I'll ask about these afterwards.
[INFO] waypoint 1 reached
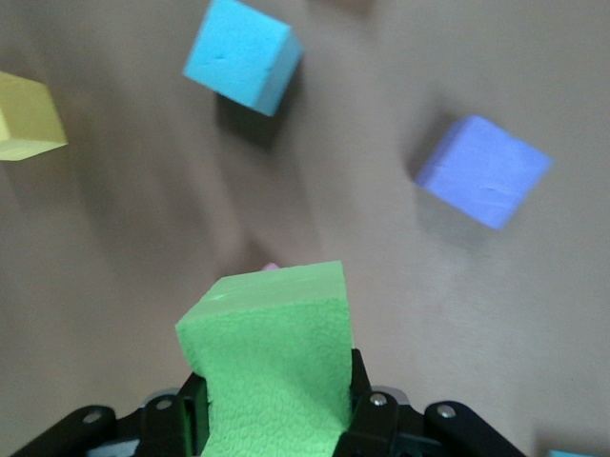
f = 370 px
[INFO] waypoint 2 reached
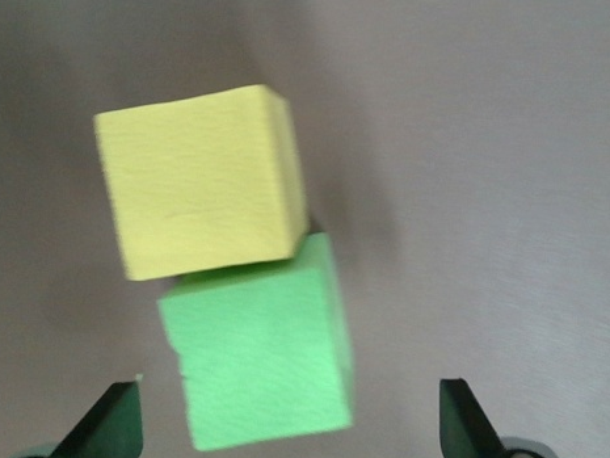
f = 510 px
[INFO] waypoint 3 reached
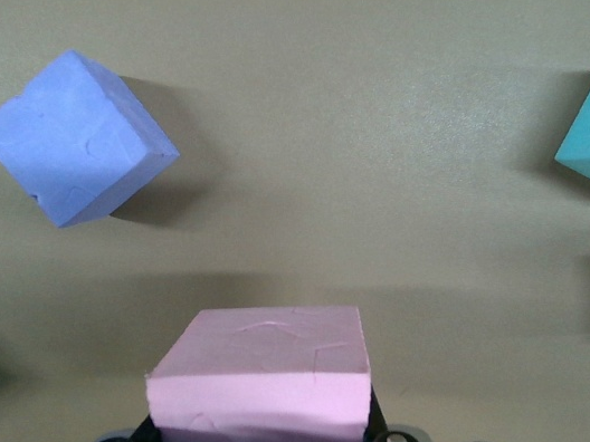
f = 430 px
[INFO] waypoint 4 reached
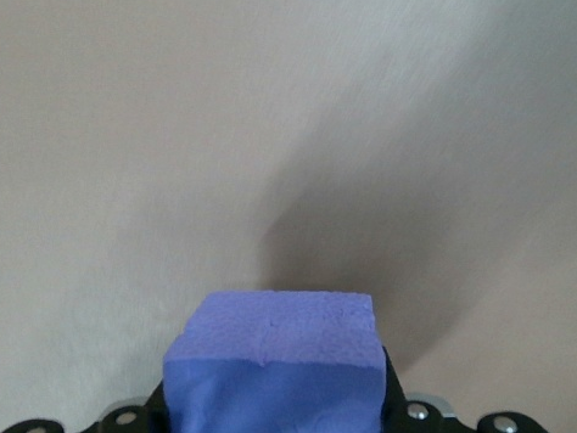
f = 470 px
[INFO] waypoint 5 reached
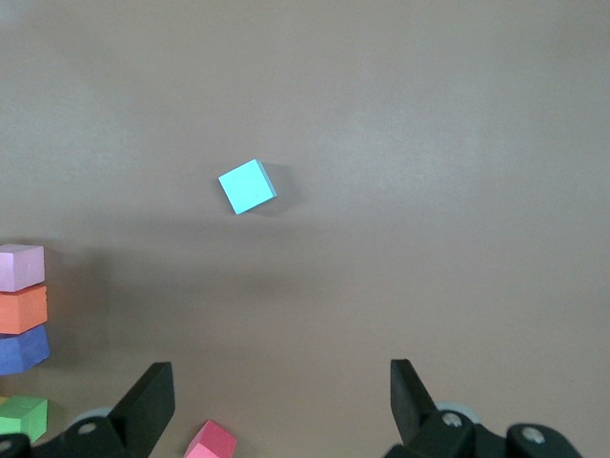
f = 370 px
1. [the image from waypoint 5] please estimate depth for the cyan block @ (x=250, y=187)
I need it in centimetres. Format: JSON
{"answer_cm": 51.8}
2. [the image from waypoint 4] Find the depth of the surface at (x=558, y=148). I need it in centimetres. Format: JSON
{"answer_cm": 18.2}
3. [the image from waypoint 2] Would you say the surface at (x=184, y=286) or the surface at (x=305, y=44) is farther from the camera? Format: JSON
{"answer": "surface at (x=305, y=44)"}
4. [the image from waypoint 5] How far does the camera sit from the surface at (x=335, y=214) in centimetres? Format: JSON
{"answer_cm": 58.0}
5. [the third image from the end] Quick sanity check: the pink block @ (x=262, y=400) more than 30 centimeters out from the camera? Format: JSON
{"answer": false}
